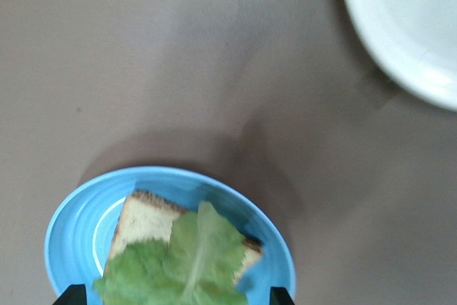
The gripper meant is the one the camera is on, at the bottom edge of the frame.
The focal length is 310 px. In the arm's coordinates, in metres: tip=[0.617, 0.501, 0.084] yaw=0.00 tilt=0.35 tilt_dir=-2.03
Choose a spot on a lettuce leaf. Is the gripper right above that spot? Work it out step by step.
Lettuce leaf: pixel (183, 291)
Going straight down, the gripper lands at: (190, 260)
Offset right in the picture ≈ -0.003 m
Offset up in the picture ≈ -0.016 m
Picture right, in the arm's axes = (cos(yaw), sin(yaw)) = (cos(0.00), sin(0.00)) = (1.000, 0.000)
Picture up, in the arm's axes = (-sin(yaw), cos(yaw)) = (0.000, 1.000)
Move = offset right · picture right + offset up · picture up = -0.003 · (1.000, 0.000) + (-0.016) · (0.000, 1.000) = (-0.003, -0.016) m
New position = tip + move = (0.617, 0.501) + (-0.003, -0.016) = (0.614, 0.485) m
Length of the move = √((-0.003)² + (-0.016)²) = 0.016 m
Lined up (within 0.02 m)? 0.016 < 0.02, so yes
